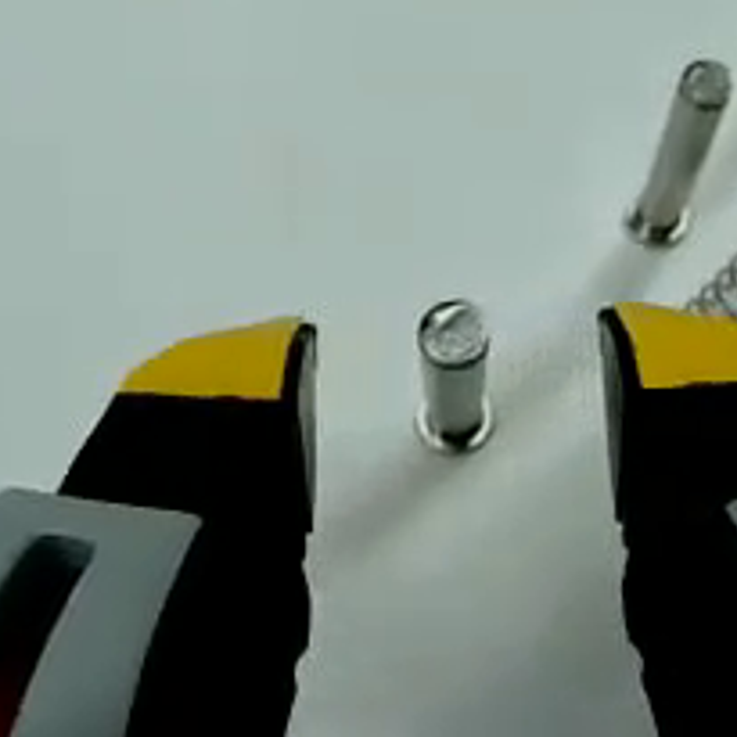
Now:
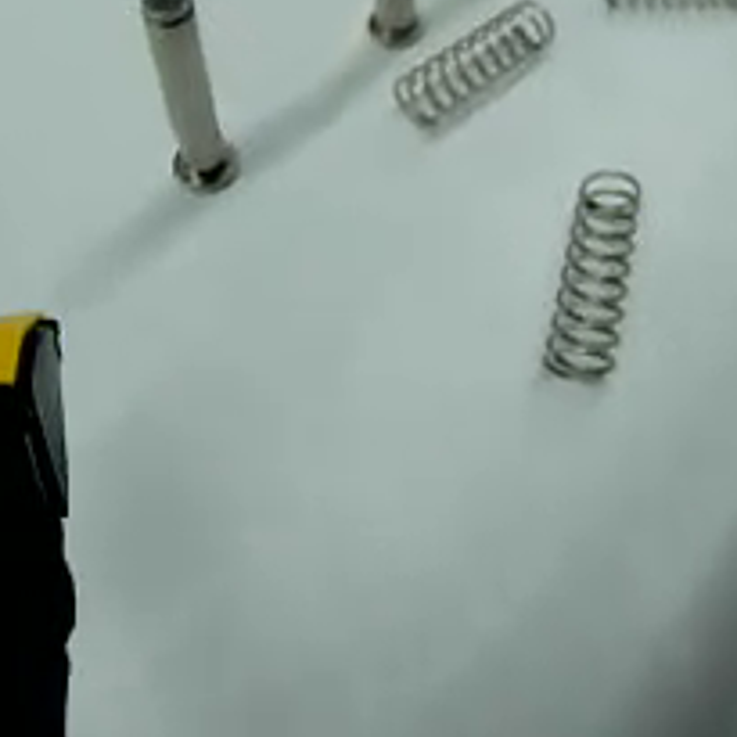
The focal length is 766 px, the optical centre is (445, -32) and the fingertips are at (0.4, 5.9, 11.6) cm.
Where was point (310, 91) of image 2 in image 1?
[564, 315]
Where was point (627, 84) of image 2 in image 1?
out of view
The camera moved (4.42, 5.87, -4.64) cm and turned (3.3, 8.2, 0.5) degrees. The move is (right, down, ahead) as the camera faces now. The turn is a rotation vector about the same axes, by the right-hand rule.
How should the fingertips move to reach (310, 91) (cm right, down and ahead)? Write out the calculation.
In image 1: (564, 315)
Lens distortion: too large to triangulate
Depth ~ 21.6 cm
Right of the camera = (x - centre x) * depth / focal length = (310 - 445) * 21.6 / 766 = -3.8 cm
Down from the camera = (y - centre y) * depth / focal length = (91 - (-32)) * 21.6 / 766 = 3.5 cm
From the fingertips = (right, down, depth) - fingertips = (-3.8, 3.5, 21.6) - (0.4, 5.9, 11.6) = (-4.2, -2.4, 10.0) cm
Would closing now pinch that exact spot? no
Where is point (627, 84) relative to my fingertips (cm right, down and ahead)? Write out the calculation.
In image 1: out of view, so can't triangulate
Depth ~ 22.6 cm
Right of the camera ~ 5.5 cm
Down from the camera ~ 3.5 cm
From the fingertips = (right, down, depth) - fingertips = (5.5, 3.5, 22.6) - (0.4, 5.9, 11.6) = (5.1, -2.4, 11.0) cm
Would closing now pinch that exact spot? no
